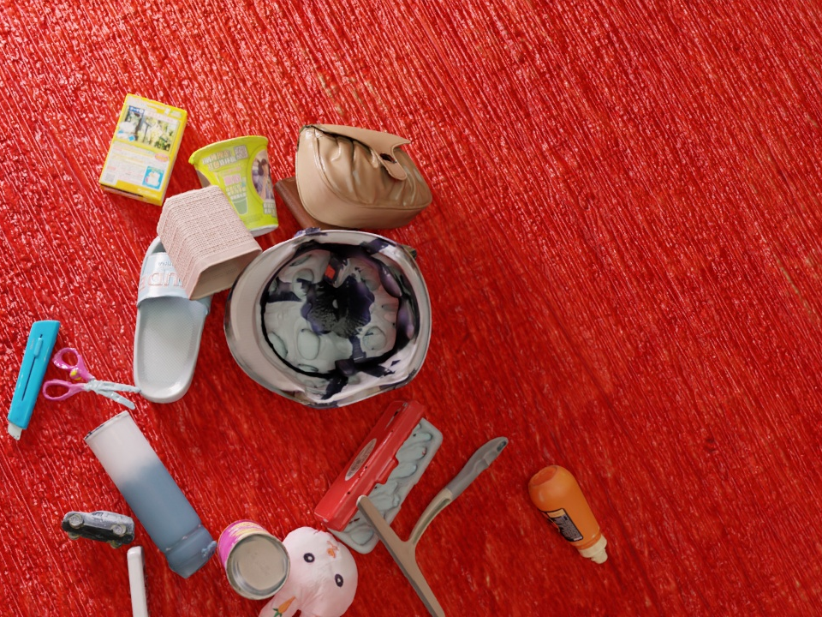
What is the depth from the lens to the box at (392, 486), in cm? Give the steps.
Edge pixels: (421, 406), (329, 531)
Actual size across the line of sight ≈ 20.6 cm
Size in the image = √((421 - 329)² + (531 - 406)²) = 155 px
Focal length ≈ 790 px
Depth = focal length × actual size / size in the image = 790 × 20.6 / 155 = 105.0 cm
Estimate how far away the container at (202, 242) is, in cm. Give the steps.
Edge pixels: (182, 192), (229, 288)
Actual size across the line of sight ≈ 13.6 cm
Size in the image = √((229 - 182)² + (288 - 192)²) = 107 px
Depth = focal length × actual size / size in the image = 790 × 13.6 / 107 = 100.4 cm
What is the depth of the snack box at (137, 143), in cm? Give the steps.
Edge pixels: (158, 101), (129, 197)
Actual size across the line of sight ≈ 14.0 cm
Size in the image = √((158 - 129)² + (197 - 101)²) = 100 px
Depth = focal length × actual size / size in the image = 790 × 14.0 / 100 = 110.6 cm
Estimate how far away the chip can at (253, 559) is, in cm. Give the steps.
Edge pixels: (252, 521), (252, 599)
Actual size across the line of sight ≈ 9.2 cm
Size in the image = 599 - 521 = 78 px
Depth = focal length × actual size / size in the image = 790 × 9.2 / 78 = 93.2 cm
